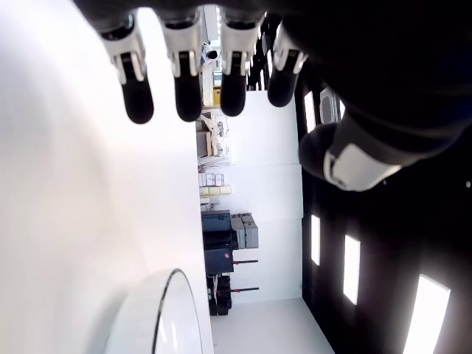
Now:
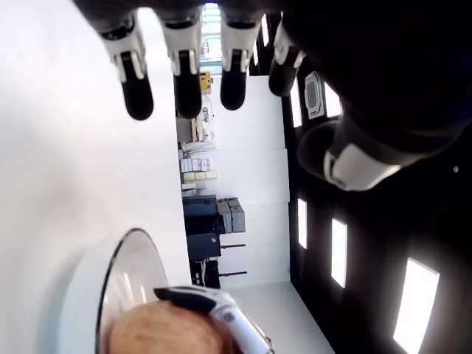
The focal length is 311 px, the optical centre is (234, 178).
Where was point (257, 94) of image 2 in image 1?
[271, 109]
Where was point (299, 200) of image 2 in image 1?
[313, 216]
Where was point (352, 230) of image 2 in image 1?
[364, 246]
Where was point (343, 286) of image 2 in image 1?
[355, 303]
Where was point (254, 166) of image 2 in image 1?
[269, 182]
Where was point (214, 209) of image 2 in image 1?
[228, 224]
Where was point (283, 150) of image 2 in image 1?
[297, 165]
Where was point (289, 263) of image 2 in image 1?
[301, 279]
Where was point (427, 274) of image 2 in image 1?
[438, 290]
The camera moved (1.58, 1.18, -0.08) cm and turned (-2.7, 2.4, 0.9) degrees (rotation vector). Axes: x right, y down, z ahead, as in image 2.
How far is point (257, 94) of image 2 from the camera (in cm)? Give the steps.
Same point in image 1: (271, 109)
Lens distortion: small
With the camera's turn undone = (271, 109) rotated by (2.7, -2.4, -0.9) degrees = (257, 93)
Parallax in y = 93 - 94 = -1 px, too small to triangulate
Depth by eye ≈ 406.2 cm
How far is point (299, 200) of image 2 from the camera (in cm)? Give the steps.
Same point in image 1: (313, 216)
Lens distortion: small
With the camera's turn undone = (313, 216) rotated by (2.7, -2.4, -0.9) degrees = (299, 200)
Parallax in x = 299 - 299 = 0 px, too small to triangulate
Depth by eye ≈ 416.2 cm
